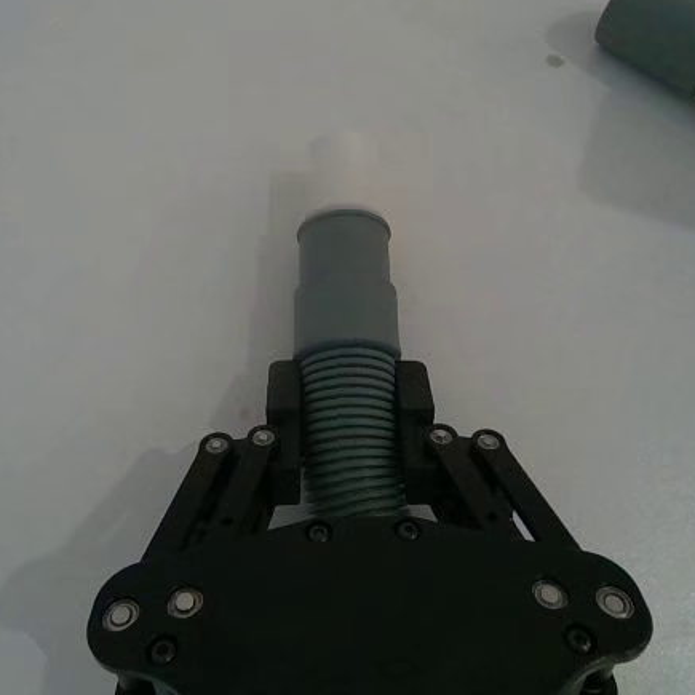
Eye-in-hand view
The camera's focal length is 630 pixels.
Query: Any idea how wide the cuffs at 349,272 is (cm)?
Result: 2.2 centimetres
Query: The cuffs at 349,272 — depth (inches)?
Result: 5.9 inches
